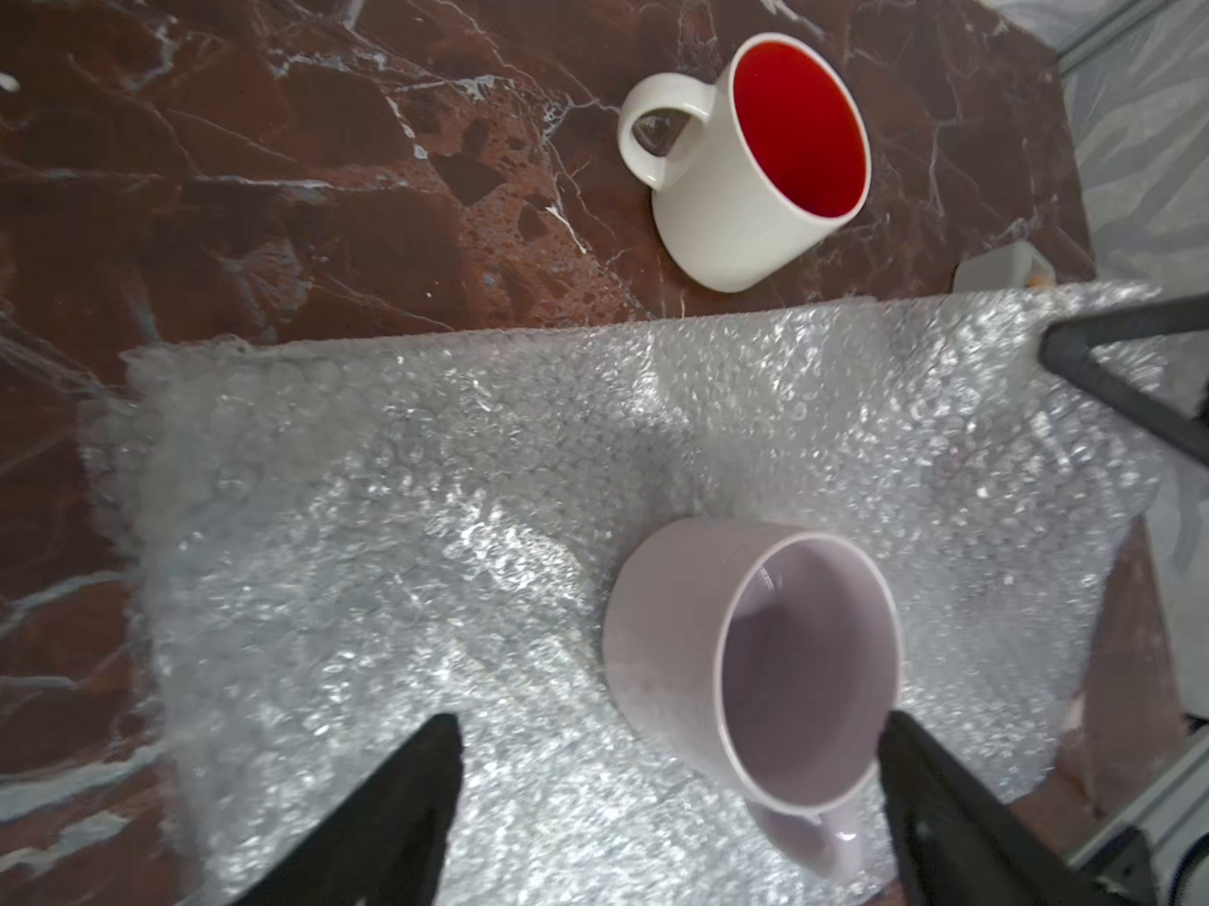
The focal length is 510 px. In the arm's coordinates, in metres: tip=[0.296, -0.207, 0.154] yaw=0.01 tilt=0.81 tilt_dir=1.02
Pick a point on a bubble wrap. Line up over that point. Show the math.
Bubble wrap: pixel (381, 511)
Going straight down, the gripper lands at: (505, 636)
Error right in the picture ≈ -0.051 m
Error up in the picture ≈ 0.048 m
Picture right, in the arm's axes = (cos(yaw), sin(yaw)) = (cos(0.01), sin(0.01)) = (1.000, 0.010)
Picture up, in the arm's axes = (-sin(yaw), cos(yaw)) = (-0.010, 1.000)
Move = error right × picture right + error up × picture up = -0.051 × (1.000, 0.010) + 0.048 × (-0.010, 1.000) = (-0.051, 0.047) m
Target = tip + move = (0.296, -0.207) + (-0.051, 0.047) = (0.245, -0.160) m
Distance to move = √((-0.051)² + 0.047²) = 0.069 m
Lined up before the move (within 0.02 m)? 0.069 ≥ 0.02, so no
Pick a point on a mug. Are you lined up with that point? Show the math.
Mug: pixel (759, 180)
Going straight down, the gripper lands at: (505, 636)
Error right in the picture ≈ 0.077 m
Error up in the picture ≈ 0.176 m
Picture right, in the arm's axes = (cos(yaw), sin(yaw)) = (cos(0.01), sin(0.01)) = (1.000, 0.010)
Picture up, in the arm's axes = (-sin(yaw), cos(yaw)) = (-0.010, 1.000)
Move = error right × picture right + error up × picture up = 0.077 × (1.000, 0.010) + 0.176 × (-0.010, 1.000) = (0.075, 0.177) m
Target = tip + move = (0.296, -0.207) + (0.075, 0.177) = (0.371, -0.030) m
Distance to move = √(0.075² + 0.177²) = 0.192 m
Lined up (within 0.02 m)? 0.192 ≥ 0.02, so no
